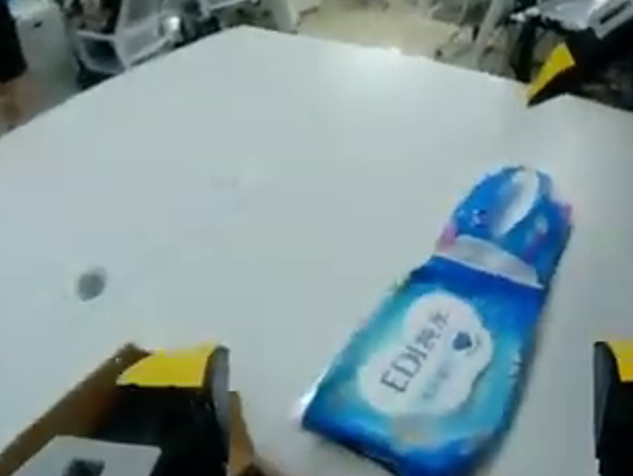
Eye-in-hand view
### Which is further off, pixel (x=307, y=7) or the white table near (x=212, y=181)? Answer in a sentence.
Between pixel (x=307, y=7) and the white table near (x=212, y=181), the object deeper in the scene is pixel (x=307, y=7).

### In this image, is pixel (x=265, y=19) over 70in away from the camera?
yes

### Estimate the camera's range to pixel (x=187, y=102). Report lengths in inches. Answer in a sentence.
The z-distance from the camera to pixel (x=187, y=102) is 28.8in.

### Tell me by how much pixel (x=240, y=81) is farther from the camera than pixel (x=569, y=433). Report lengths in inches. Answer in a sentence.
Seen from the camera, pixel (x=240, y=81) lies further off than pixel (x=569, y=433) by about 20.3in.

